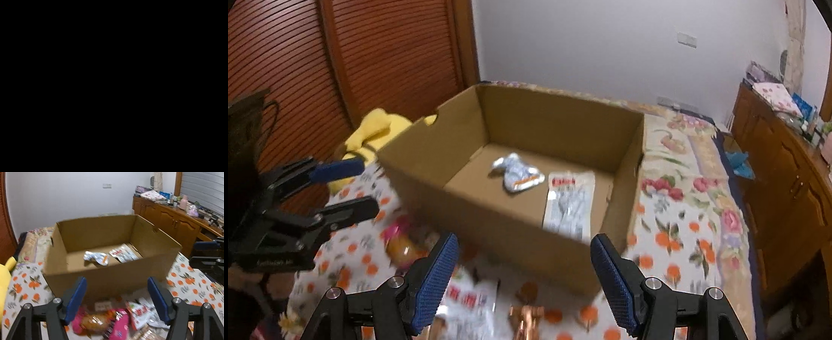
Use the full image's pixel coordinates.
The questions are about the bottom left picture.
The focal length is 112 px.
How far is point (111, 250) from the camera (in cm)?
42.5
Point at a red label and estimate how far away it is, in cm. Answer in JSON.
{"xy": [124, 254], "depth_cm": 39.3}
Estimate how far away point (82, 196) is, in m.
1.785
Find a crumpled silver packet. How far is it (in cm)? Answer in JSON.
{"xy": [96, 257], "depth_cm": 35.8}
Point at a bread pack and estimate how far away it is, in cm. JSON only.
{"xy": [93, 322], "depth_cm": 17.1}
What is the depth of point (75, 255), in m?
0.379
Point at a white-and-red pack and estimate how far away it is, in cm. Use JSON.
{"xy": [142, 313], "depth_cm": 21.1}
